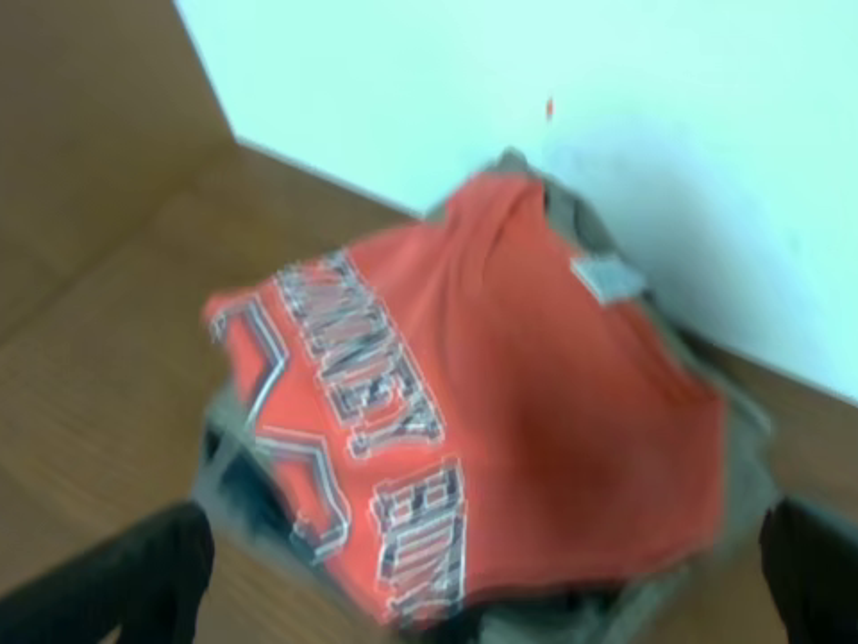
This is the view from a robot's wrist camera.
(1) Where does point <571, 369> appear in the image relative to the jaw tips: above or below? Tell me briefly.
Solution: Point <571, 369> appears above the jaw tips in the image.
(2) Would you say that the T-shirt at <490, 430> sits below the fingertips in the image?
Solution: No.
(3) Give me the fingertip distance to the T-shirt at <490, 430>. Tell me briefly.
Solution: Around 20 centimetres, I'd say.
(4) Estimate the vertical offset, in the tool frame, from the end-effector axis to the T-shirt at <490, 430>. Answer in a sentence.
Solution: Go 10 centimetres down.
